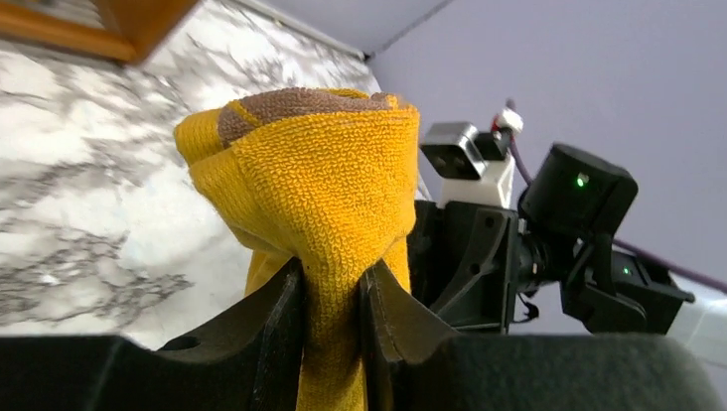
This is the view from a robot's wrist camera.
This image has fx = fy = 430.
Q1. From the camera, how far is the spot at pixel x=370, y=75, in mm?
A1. 825 millimetres

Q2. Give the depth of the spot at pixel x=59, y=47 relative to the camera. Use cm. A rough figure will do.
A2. 30 centimetres

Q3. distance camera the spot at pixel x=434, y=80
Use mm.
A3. 825 millimetres

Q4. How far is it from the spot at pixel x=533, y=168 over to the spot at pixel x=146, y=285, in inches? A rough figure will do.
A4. 25 inches

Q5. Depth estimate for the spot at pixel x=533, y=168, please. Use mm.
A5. 743 millimetres

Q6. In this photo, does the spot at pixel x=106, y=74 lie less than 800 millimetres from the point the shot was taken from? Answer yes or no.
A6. yes

